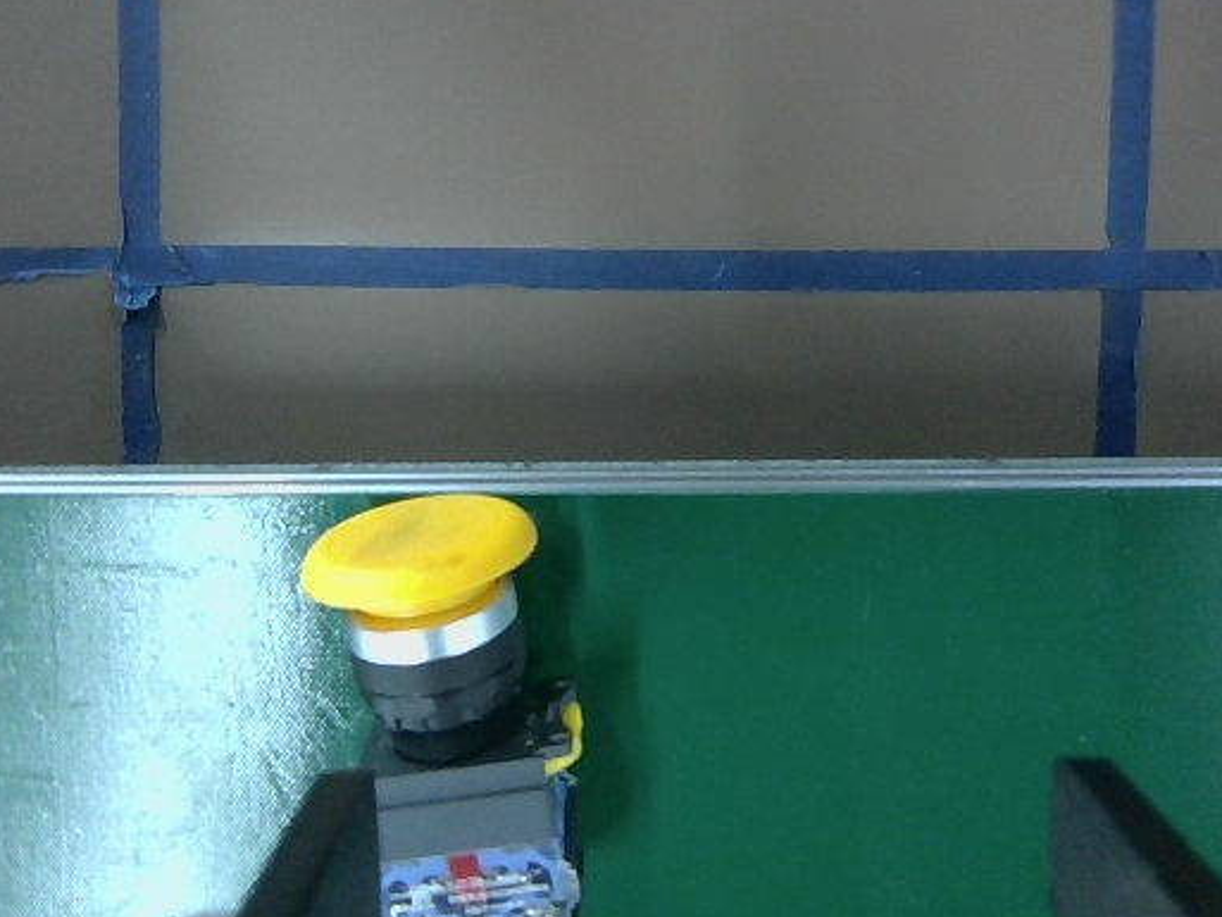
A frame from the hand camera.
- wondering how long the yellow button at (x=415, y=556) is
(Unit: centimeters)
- About 4.3 centimeters.
